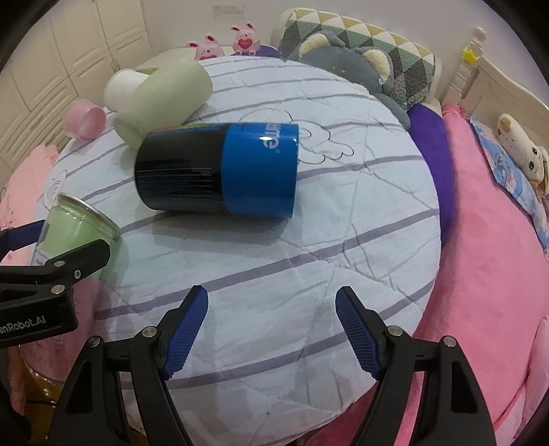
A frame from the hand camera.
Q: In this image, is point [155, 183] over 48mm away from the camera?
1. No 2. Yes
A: 2. Yes
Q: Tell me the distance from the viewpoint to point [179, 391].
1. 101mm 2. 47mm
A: 1. 101mm
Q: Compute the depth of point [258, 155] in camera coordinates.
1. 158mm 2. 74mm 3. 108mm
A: 3. 108mm
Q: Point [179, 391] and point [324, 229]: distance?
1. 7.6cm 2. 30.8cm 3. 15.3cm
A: 3. 15.3cm
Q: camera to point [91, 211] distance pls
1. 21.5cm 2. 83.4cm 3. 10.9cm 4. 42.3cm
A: 3. 10.9cm
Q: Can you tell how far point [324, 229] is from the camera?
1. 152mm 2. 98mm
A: 1. 152mm
